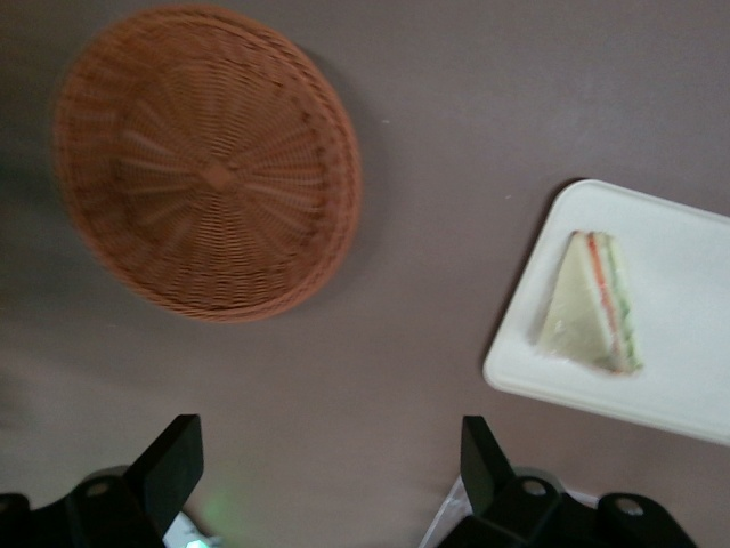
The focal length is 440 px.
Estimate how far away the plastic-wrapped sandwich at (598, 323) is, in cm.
46.6
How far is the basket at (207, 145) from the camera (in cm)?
42.0
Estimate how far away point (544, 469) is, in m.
0.605
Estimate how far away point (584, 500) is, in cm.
61.7
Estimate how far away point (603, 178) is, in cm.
44.8
